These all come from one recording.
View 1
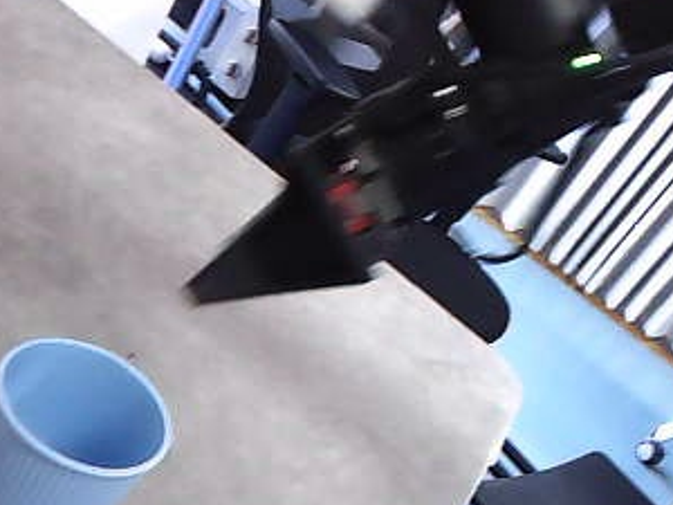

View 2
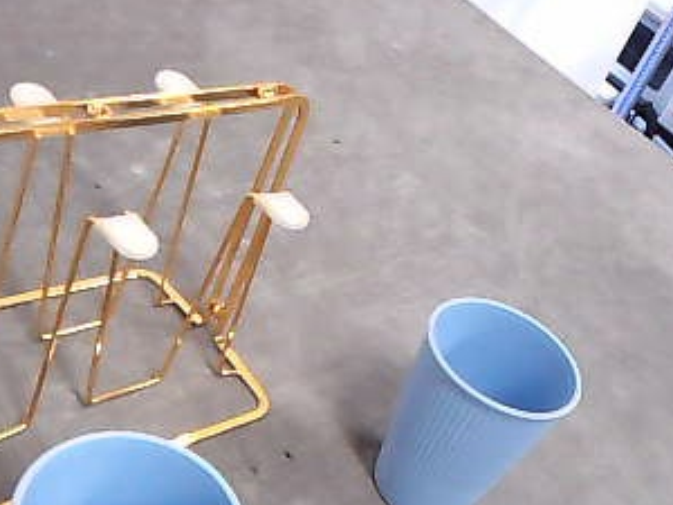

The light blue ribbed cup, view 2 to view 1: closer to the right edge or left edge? left edge
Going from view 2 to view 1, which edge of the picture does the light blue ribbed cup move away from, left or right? right
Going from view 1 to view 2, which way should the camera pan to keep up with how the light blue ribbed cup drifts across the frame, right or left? right
